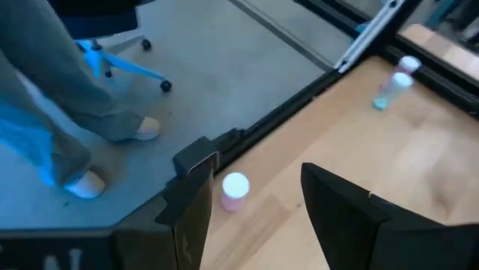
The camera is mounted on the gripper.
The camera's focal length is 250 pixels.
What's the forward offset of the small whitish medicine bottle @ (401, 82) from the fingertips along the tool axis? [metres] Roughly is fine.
~0.26 m
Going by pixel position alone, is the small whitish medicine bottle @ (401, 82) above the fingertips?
yes
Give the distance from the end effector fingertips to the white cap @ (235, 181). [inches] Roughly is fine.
~6 in
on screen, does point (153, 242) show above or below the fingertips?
below
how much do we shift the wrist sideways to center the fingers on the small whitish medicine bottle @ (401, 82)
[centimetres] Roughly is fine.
23 cm right
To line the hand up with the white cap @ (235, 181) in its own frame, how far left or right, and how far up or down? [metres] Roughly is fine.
0.01 m left; 0.07 m down
